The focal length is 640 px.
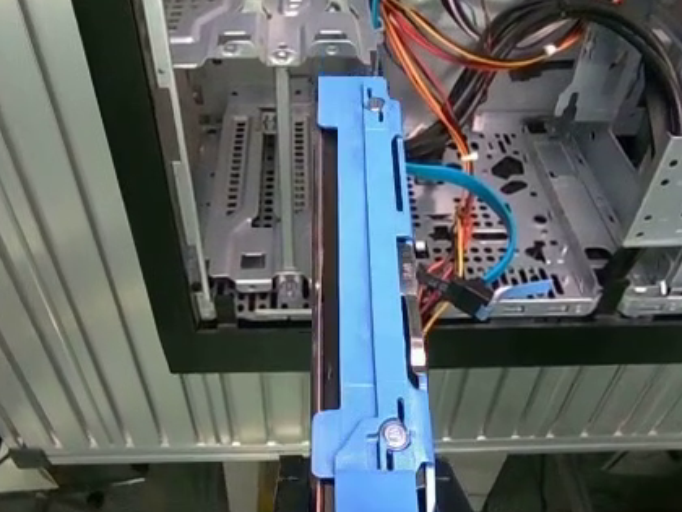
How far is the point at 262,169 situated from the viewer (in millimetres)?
366

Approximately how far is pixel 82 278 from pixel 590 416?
1.785 ft

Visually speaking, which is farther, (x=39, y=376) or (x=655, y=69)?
(x=39, y=376)

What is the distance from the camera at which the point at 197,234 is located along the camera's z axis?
0.889 feet

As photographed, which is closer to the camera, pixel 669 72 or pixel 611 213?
pixel 669 72

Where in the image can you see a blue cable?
(510, 229)

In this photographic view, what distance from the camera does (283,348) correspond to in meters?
0.318

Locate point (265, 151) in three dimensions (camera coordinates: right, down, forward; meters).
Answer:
(-0.045, -0.061, 0.377)

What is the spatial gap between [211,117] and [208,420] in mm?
397

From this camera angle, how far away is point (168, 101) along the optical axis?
0.224 meters

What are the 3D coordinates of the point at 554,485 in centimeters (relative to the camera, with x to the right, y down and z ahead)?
(86.7, 93.0, 264.6)

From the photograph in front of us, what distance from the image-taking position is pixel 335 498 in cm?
12.9

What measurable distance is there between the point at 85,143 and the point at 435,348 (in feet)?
0.911

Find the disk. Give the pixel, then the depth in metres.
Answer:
(367, 325), 0.156 metres

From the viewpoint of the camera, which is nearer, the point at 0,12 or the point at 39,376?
the point at 0,12

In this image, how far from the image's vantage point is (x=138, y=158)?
0.235 m

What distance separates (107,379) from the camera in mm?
630

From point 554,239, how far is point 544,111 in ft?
0.384

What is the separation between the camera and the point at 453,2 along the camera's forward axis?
0.338 metres
